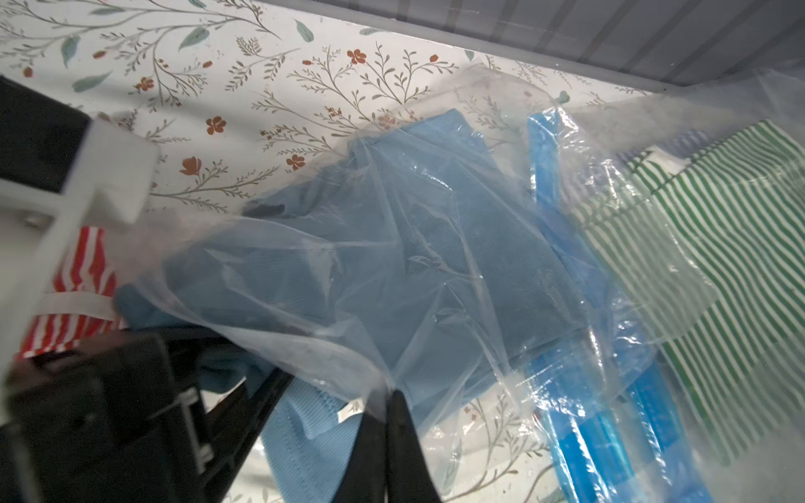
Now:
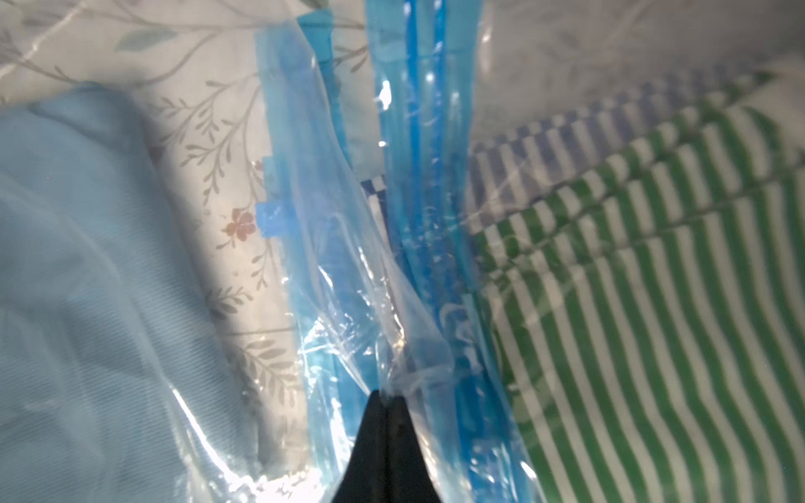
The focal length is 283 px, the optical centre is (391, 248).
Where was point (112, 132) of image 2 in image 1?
[384, 189]
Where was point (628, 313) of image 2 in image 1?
[635, 242]
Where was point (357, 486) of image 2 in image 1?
on the gripper
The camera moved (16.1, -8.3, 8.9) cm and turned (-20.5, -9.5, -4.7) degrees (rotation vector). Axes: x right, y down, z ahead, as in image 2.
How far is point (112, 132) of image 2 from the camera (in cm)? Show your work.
In image 1: (384, 189)
Lens distortion: small
With the camera's turn undone = (384, 189) rotated by (20.5, 9.5, 4.7) degrees = (445, 69)
Shift in x = 445 − 112 = 333 px
Pixels from centre = 445 − 391 = 54 px
Depth = (focal length × move right − pixels from centre × move ahead) ÷ shift = (283 × 16.1 − 54 × 8.9) ÷ 333 = (4556.3 − 480.6) ÷ 333 = 4075.7 ÷ 333 = 12.2 cm
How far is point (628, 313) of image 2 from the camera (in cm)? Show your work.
In image 1: (635, 242)
Lens distortion: small
With the camera's turn undone = (635, 242) rotated by (20.5, 9.5, 4.7) degrees = (758, 152)
Shift in y = 152 − 313 = -161 px
Pixels from centre = 152 − 248 = -96 px
Depth = (focal length × move down − pixels from centre × move ahead) ÷ shift = (283 × (-8.3) − (-96) × 8.9) ÷ (-161) = (-2348.9 − (-854.4)) ÷ (-161) = -1494.5 ÷ (-161) = 9.3 cm
